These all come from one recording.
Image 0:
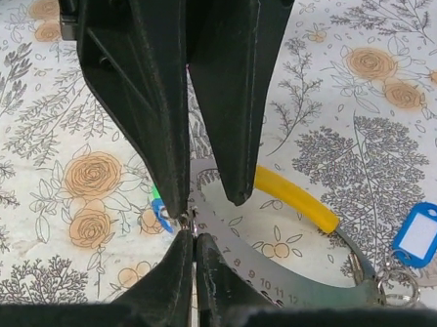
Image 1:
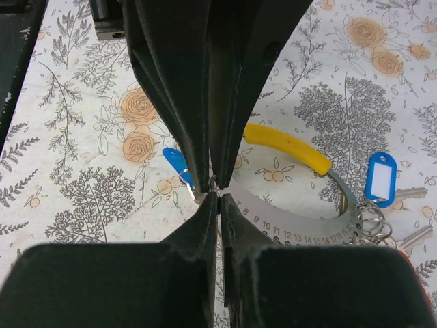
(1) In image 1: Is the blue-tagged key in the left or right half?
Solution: Right
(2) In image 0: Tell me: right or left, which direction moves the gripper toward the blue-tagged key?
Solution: Right
